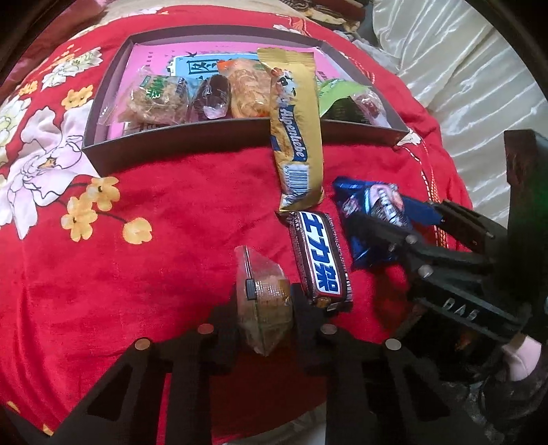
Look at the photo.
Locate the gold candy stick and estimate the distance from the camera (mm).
(x=298, y=136), 113 mm
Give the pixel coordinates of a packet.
(x=373, y=212)
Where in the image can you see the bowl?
I can't see the bowl here.
